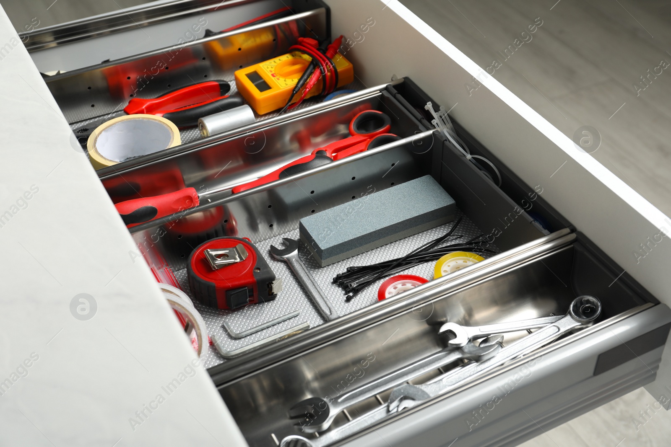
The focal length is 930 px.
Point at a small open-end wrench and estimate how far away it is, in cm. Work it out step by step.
Position in the image: (331, 408)
Endpoints: (289, 416), (503, 338)
Apparent size = sqrt((503 - 289)^2 + (416 - 338)^2) = 228 px
True size ≈ 20.2 cm
Depth = focal length * true size / apparent size = 930 * 20.2 / 228 = 82.4 cm
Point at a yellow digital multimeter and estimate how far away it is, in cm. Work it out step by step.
Position in the image: (283, 80)
Endpoints: (237, 90), (352, 65)
Apparent size = sqrt((352 - 237)^2 + (90 - 65)^2) = 118 px
True size ≈ 13.9 cm
Depth = focal length * true size / apparent size = 930 * 13.9 / 118 = 109.6 cm
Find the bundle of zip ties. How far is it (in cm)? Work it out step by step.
Position in the image: (407, 261)
Endpoints: (334, 282), (483, 236)
Apparent size = sqrt((483 - 334)^2 + (282 - 236)^2) = 156 px
True size ≈ 15.5 cm
Depth = focal length * true size / apparent size = 930 * 15.5 / 156 = 92.4 cm
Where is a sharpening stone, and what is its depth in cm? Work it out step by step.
Position in the image: (377, 220)
Endpoints: (305, 242), (451, 197)
Apparent size = sqrt((451 - 305)^2 + (242 - 197)^2) = 153 px
True size ≈ 15.5 cm
Depth = focal length * true size / apparent size = 930 * 15.5 / 153 = 94.2 cm
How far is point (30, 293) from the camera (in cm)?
54.2
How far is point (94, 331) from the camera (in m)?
0.529
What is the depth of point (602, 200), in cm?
82.7
